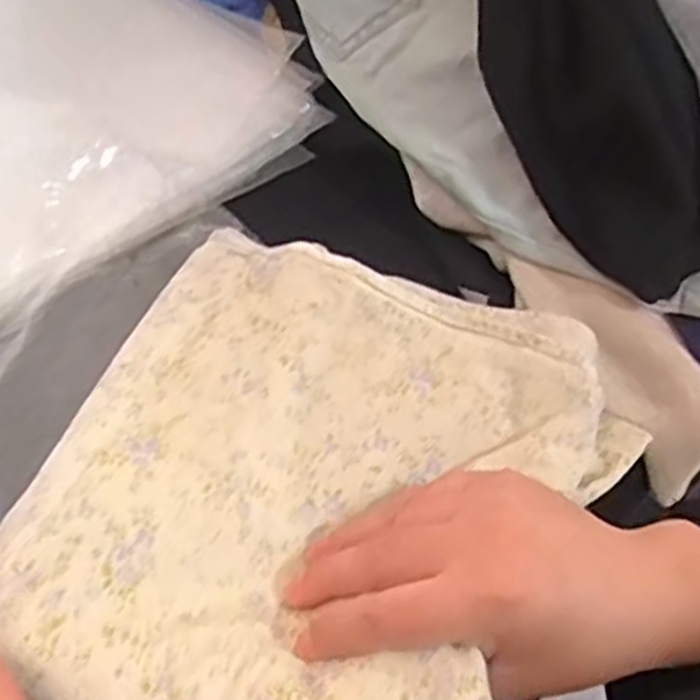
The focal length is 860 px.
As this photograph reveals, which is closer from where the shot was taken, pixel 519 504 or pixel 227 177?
pixel 519 504

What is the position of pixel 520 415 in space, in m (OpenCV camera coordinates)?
(0.077, 0.030, 0.392)

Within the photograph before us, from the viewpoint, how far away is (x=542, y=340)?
40.6cm

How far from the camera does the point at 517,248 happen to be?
1.656 ft

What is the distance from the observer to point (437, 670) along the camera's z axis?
29.4 centimetres

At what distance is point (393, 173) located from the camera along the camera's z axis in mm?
560

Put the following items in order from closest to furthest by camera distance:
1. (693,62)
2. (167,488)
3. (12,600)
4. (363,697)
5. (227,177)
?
(363,697) → (12,600) → (167,488) → (693,62) → (227,177)

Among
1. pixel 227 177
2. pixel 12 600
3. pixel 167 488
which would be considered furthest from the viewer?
pixel 227 177

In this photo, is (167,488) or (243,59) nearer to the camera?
(167,488)

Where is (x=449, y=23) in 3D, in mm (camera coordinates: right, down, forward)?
(58, -192, 528)

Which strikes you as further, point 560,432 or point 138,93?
point 138,93

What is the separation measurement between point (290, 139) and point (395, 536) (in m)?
0.34

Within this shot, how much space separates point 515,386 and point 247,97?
0.30m

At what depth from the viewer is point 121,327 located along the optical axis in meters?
0.44

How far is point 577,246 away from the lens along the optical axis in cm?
48.9

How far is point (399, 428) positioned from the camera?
15.12 inches

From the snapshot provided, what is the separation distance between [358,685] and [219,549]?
0.09 metres

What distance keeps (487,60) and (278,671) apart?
0.34 meters

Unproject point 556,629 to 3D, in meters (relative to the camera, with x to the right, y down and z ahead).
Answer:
(0.072, 0.098, 0.300)

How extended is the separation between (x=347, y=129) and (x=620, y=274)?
207 millimetres

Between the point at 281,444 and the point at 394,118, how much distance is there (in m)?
0.25

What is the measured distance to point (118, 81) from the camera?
0.58 m

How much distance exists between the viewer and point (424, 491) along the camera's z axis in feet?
1.13
